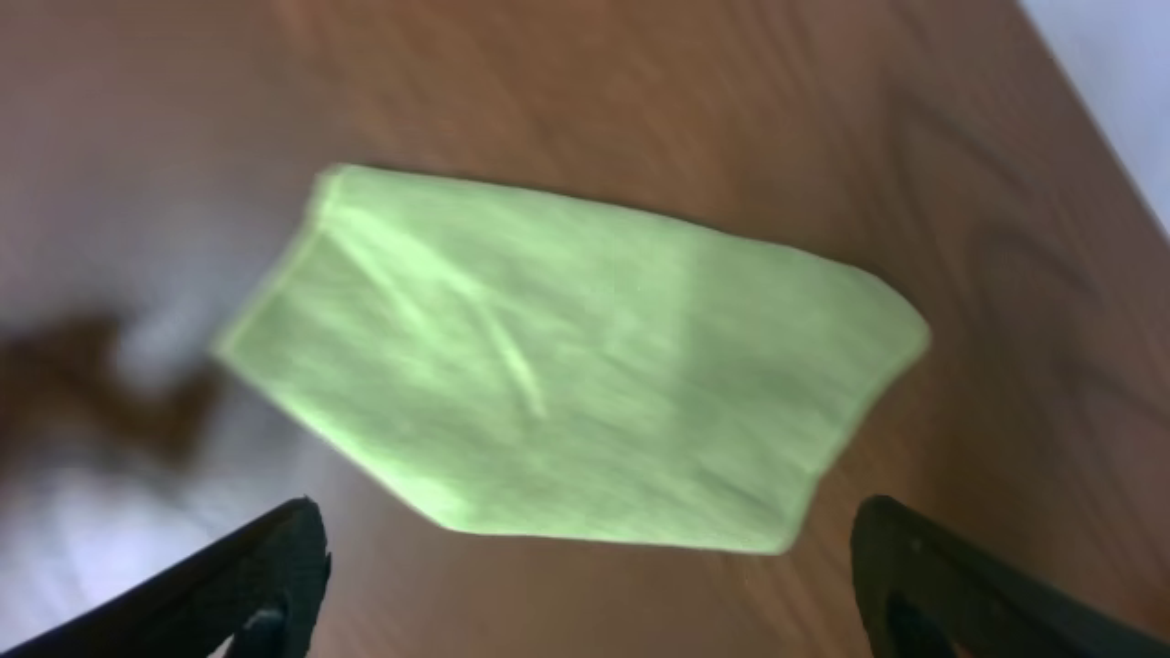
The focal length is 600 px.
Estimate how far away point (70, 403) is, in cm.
27.7
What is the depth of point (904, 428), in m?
0.35
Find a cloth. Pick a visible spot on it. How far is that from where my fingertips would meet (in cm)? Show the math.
Where the fingertips would meet: at (578, 544), depth ≈ 9.5 cm
Cloth: at (569, 392), depth ≈ 31.5 cm
Forward = object depth - fingertip depth = 31.5 - 9.5 = 22.0 cm
Right of the fingertips ≈ -0.5 cm
Down from the fingertips ≈ 0.0 cm
Distance = sqrt(forward^2 + right^2 + down^2) = sqrt(22.0^2 + (-0.5)^2 + 0.0^2) = 22.0 cm
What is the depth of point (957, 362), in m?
0.35
